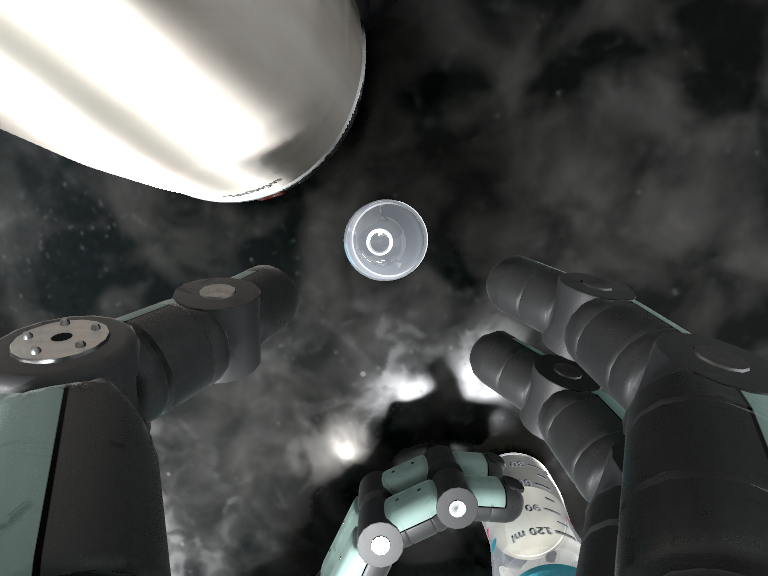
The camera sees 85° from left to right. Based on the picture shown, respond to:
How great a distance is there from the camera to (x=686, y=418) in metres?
0.07

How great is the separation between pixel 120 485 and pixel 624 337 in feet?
0.34

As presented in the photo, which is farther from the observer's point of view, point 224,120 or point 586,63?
point 586,63

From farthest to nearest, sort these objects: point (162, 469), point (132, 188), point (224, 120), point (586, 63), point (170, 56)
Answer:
point (162, 469) > point (132, 188) > point (586, 63) > point (224, 120) > point (170, 56)

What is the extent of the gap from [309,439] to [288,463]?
0.079 feet

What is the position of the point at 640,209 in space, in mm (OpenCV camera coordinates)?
(150, -46, 244)

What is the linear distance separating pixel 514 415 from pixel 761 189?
0.19 m

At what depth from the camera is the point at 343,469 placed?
285 mm

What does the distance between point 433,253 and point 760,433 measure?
204 millimetres

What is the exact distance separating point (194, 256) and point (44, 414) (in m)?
0.22

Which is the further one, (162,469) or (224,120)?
(162,469)

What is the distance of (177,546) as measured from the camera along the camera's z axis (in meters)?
0.31

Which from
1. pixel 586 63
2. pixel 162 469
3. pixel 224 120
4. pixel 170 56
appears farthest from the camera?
pixel 162 469

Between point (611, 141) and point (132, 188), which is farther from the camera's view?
point (132, 188)

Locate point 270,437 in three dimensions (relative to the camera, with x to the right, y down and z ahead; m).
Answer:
(-0.079, 0.103, 0.288)

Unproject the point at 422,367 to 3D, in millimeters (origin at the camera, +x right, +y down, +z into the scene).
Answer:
(25, 52, 270)

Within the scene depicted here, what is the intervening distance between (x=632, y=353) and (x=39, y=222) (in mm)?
353

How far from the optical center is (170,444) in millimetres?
297

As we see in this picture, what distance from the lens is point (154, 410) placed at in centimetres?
9.8

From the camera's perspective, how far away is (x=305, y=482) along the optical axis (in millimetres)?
290

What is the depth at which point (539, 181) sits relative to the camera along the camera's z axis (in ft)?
0.81

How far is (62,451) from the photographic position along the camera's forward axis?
6.2 cm

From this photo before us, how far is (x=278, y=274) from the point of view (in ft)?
0.47
